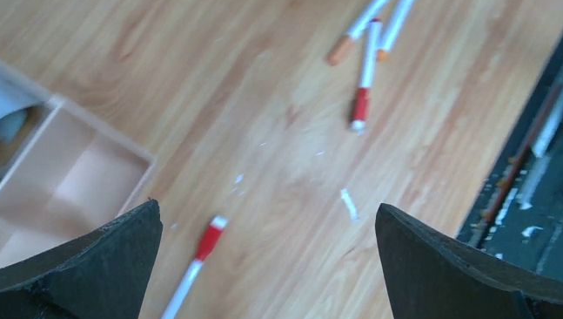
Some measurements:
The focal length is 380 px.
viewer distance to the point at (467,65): 39.7 cm
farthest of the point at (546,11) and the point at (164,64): the point at (546,11)
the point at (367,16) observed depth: 36.9 cm
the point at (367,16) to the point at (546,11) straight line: 21.7 cm
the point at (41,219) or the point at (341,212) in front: the point at (41,219)
